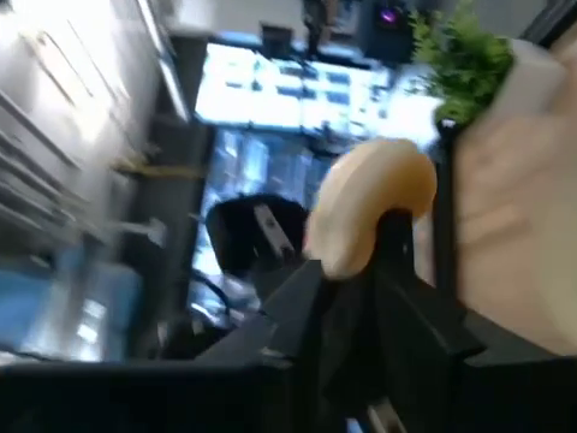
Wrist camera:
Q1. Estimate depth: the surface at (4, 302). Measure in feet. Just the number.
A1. 8

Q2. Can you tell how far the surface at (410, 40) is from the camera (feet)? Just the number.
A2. 10

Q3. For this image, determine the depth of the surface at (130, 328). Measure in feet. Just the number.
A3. 13

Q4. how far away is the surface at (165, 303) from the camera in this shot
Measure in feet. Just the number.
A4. 14

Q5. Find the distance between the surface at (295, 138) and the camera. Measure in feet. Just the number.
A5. 16

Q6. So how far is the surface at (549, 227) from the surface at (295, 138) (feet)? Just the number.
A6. 15

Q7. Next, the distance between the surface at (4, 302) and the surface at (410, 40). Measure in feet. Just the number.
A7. 11

